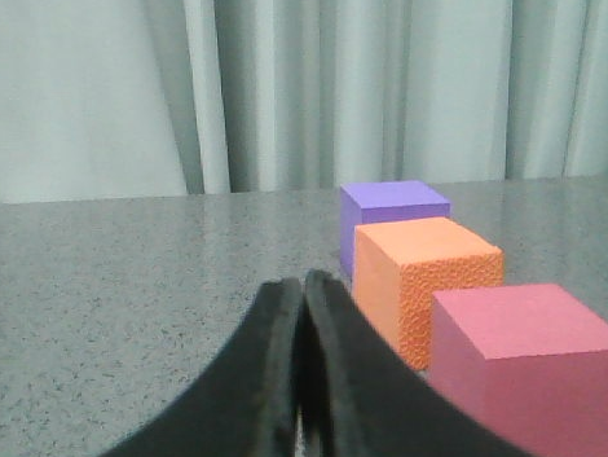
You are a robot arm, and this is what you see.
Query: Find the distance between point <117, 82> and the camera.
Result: approx. 24.4 inches
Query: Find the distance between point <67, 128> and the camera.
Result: approx. 24.8 inches
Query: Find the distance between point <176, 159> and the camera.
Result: approx. 25.9 inches
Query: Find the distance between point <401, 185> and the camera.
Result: approx. 18.2 inches
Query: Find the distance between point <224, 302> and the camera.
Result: approx. 16.4 inches
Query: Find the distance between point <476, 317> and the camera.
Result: approx. 10.4 inches
